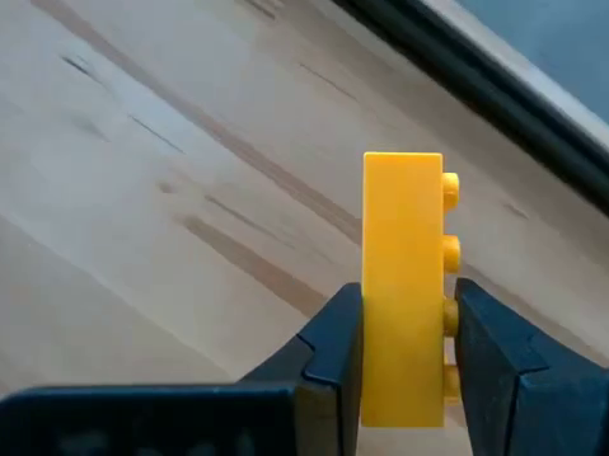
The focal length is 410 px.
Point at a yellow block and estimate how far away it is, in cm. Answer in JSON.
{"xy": [411, 191], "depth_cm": 9.8}
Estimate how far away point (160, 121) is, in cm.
20.4
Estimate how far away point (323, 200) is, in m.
0.21
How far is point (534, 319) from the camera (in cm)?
22.3
